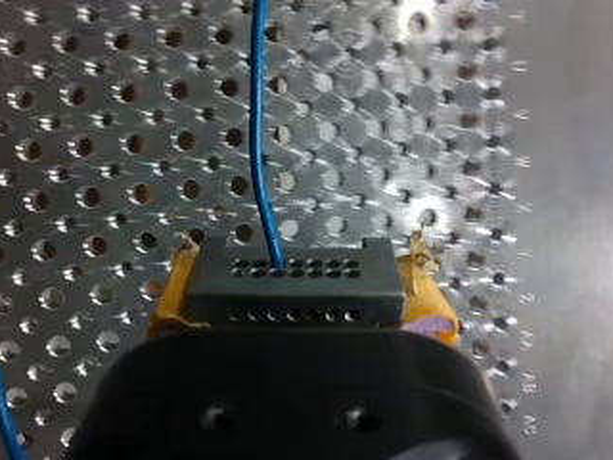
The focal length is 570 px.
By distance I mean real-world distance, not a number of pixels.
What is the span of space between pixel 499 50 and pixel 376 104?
0.057 metres

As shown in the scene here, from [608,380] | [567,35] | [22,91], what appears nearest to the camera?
[22,91]

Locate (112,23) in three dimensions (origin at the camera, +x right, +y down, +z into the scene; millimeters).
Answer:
(-76, -81, 224)

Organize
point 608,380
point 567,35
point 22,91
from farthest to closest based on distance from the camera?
point 608,380, point 567,35, point 22,91

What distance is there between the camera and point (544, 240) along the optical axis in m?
0.259

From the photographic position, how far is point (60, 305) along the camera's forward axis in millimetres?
234

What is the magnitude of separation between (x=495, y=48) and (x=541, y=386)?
15.2 cm

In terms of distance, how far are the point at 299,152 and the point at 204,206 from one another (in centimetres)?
4.6

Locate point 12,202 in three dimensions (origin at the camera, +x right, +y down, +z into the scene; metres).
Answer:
(-0.117, -0.011, 0.227)

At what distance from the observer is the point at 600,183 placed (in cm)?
25.9

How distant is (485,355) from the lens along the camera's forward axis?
0.261 m

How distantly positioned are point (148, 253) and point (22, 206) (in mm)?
53

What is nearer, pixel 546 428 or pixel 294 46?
pixel 294 46

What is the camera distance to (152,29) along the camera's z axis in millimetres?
227

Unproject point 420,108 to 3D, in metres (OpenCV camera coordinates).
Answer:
(0.048, -0.051, 0.245)

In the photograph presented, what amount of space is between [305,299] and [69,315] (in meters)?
0.161

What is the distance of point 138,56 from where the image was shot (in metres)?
0.227

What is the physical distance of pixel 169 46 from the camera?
0.749 feet

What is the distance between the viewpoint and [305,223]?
243mm

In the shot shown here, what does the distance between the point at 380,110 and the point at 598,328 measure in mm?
142

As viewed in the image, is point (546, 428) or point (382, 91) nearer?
point (382, 91)

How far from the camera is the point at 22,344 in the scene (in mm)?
233

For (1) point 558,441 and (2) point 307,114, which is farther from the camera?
(1) point 558,441
